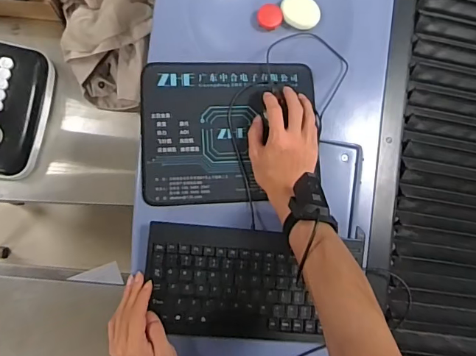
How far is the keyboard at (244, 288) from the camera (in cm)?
58.3
